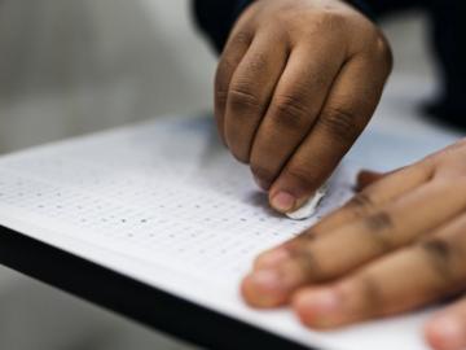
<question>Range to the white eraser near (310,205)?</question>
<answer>38.1 cm or so.</answer>
